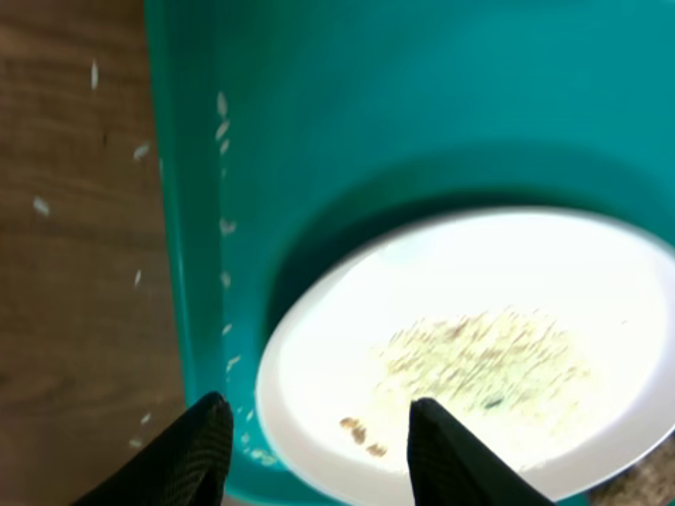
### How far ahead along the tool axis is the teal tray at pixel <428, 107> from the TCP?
3.4 in ahead.

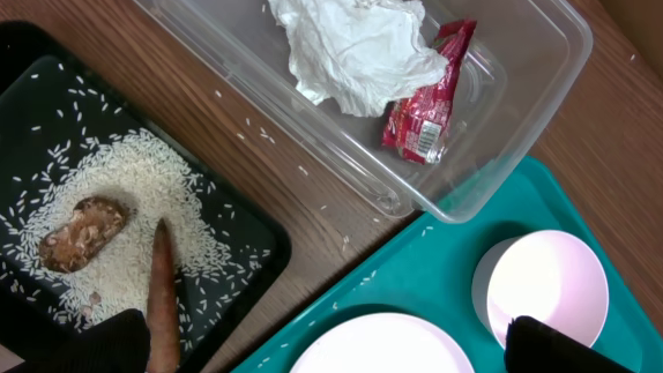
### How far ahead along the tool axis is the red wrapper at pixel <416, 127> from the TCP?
10.1 in ahead.

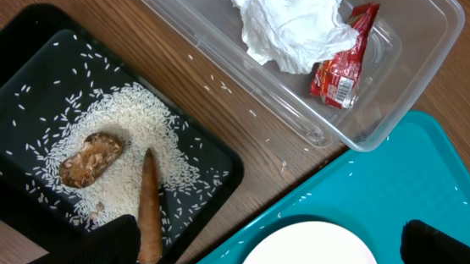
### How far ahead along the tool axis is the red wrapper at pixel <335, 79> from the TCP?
10.2 in ahead.

